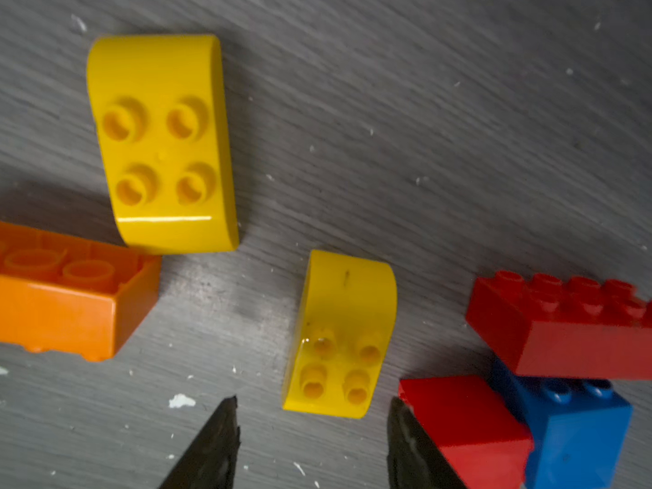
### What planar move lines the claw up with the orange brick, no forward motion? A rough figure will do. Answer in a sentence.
The end effector points straight at the orange brick after shifting 8 centimetres to the left and 4 centimetres up.

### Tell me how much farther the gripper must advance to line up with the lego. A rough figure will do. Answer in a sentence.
Measured along the approach axis, the fingertips are short of the lego by 2 centimetres.

